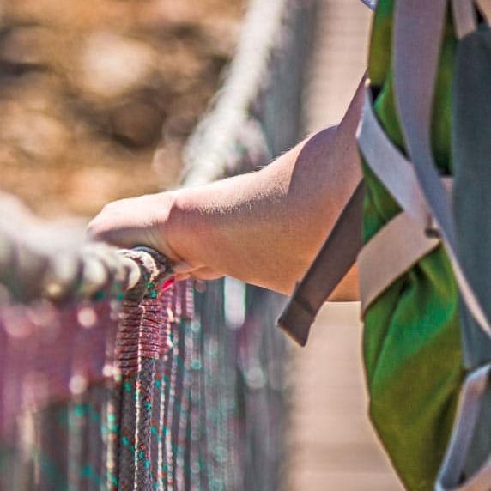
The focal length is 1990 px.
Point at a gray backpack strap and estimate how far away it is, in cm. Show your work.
Pixel: (325, 270)
Edges: (291, 336), (363, 186)
Size in pixels = √((363 − 291)² + (336 − 186)²) = 166 px
Physical size ≈ 16.0 cm
Distance = focal length × physical size / size in pixels = 1990 × 16.0 / 166 = 191.8 cm
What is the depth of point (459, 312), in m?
1.749
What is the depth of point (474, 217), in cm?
177.8
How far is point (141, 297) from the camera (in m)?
2.027
